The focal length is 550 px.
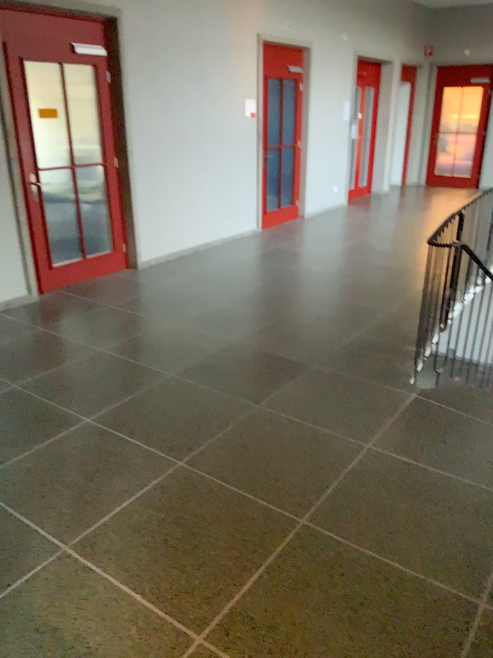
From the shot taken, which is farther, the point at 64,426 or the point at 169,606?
the point at 64,426

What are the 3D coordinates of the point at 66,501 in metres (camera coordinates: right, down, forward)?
(-0.79, 0.79, 2.40)

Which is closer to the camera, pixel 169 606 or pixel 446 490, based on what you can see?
pixel 169 606

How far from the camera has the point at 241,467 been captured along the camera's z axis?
2650mm

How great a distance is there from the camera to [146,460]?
2703 millimetres

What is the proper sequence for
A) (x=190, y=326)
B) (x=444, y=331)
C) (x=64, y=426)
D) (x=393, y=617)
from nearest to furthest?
(x=393, y=617), (x=64, y=426), (x=444, y=331), (x=190, y=326)

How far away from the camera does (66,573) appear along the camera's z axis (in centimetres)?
203

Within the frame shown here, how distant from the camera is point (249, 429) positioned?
298 centimetres

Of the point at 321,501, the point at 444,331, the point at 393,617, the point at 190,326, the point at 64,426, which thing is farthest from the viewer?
the point at 190,326

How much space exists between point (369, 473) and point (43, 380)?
2.09 metres

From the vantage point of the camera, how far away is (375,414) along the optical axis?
3119 millimetres

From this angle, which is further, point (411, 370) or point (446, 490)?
point (411, 370)

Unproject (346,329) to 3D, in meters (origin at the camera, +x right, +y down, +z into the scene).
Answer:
(0.79, 0.06, 4.28)

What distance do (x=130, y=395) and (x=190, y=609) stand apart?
1590 millimetres

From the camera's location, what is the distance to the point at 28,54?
4484 mm

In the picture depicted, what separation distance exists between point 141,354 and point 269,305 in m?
1.38

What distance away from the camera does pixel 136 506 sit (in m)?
2.38

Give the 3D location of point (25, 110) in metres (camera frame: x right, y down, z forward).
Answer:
(-1.81, -1.74, 4.50)

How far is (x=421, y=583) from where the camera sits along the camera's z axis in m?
1.99

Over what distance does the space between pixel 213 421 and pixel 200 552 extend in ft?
3.21

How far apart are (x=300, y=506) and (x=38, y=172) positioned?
12.5ft

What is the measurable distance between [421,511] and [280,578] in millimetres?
726

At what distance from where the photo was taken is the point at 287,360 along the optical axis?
3771mm
